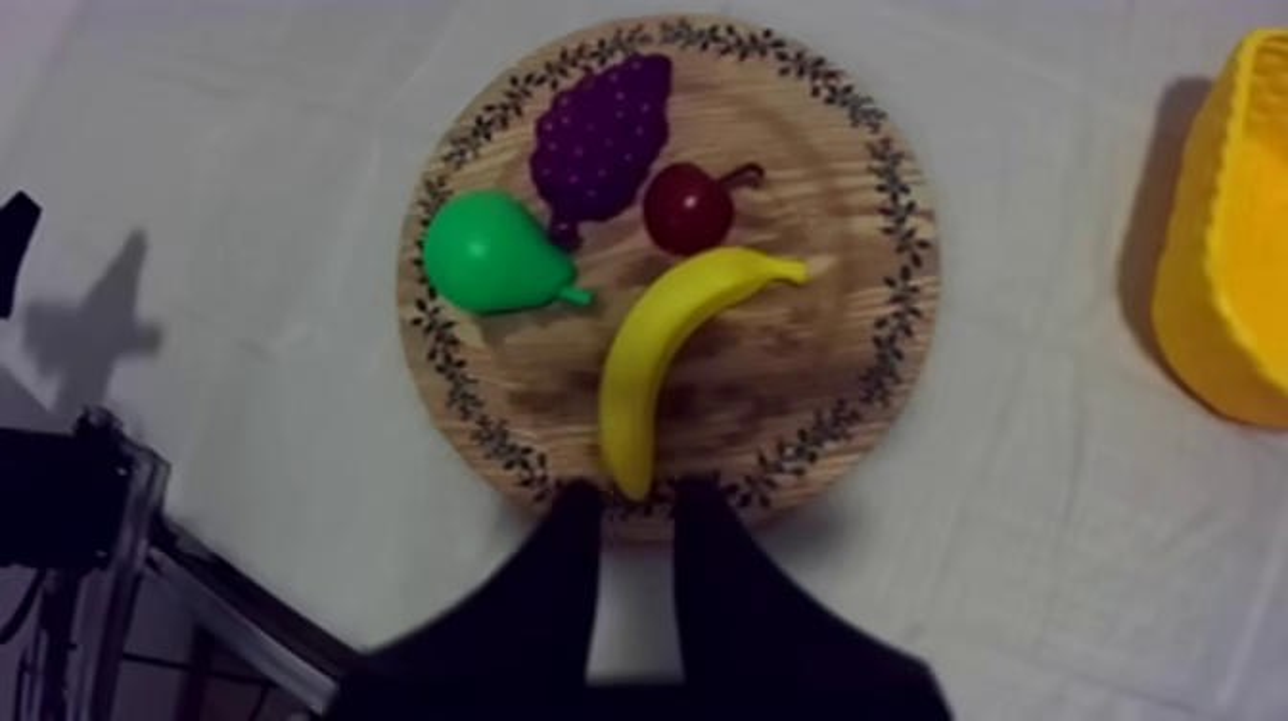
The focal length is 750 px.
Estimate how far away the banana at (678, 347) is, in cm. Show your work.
Real size: about 12.5 cm
Opposite edges: (602, 451), (750, 250)
Size in the image = sqrt((750 - 602)^2 + (451 - 250)^2) = 250 px
Distance = focal length * real size / size in the image = 750 * 12.5 / 250 = 37.5 cm
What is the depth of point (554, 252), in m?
0.387
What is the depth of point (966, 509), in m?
0.369
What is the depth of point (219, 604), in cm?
41.3
